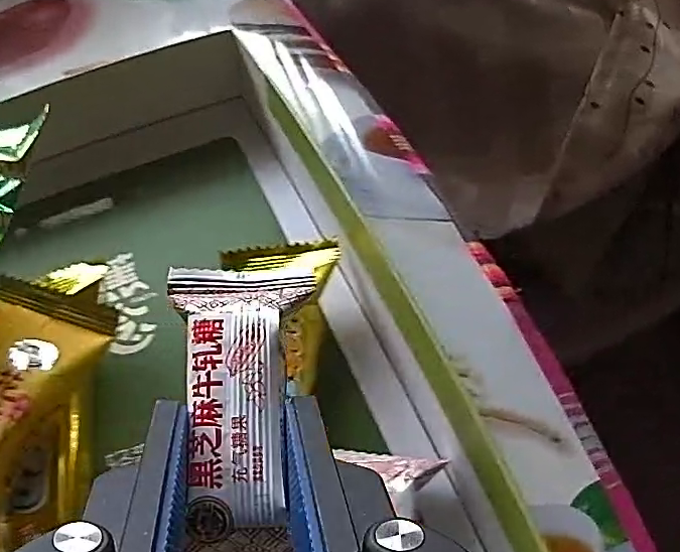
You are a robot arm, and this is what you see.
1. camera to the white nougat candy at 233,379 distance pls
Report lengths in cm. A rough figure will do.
12 cm
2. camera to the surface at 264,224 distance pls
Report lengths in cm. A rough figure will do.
21 cm
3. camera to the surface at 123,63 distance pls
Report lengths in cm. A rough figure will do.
22 cm
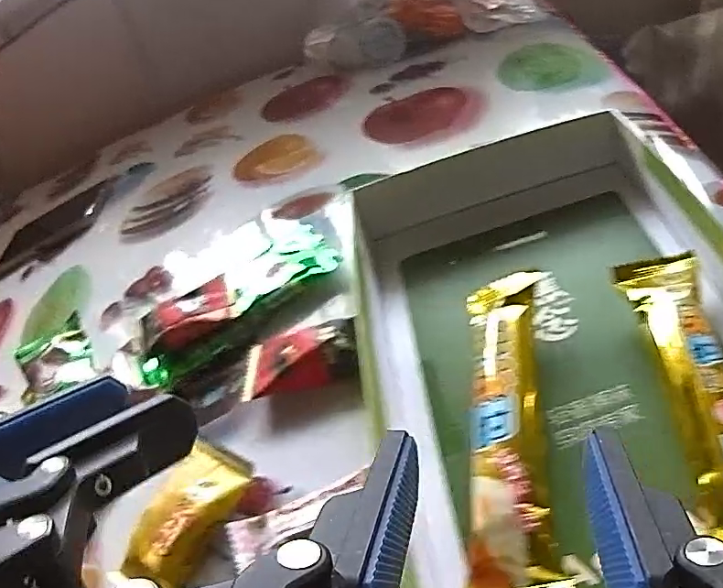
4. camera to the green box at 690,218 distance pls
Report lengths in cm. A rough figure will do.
21 cm
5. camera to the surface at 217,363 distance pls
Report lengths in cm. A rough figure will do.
29 cm
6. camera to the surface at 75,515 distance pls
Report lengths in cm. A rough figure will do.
11 cm
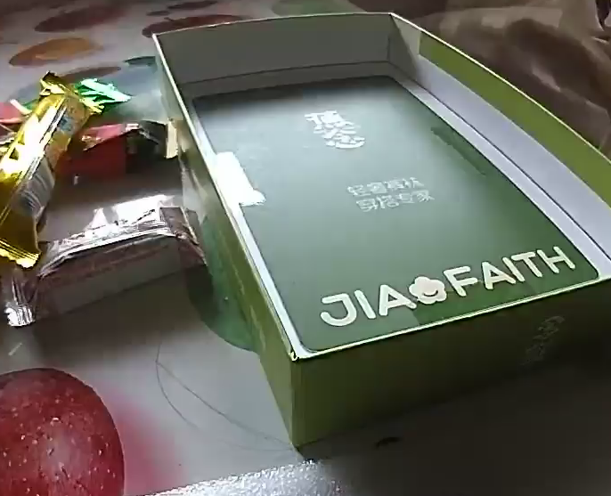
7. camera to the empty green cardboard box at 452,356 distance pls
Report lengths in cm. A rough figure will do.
13 cm
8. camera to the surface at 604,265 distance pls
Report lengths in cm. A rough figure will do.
19 cm
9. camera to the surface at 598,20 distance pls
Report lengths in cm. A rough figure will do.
51 cm
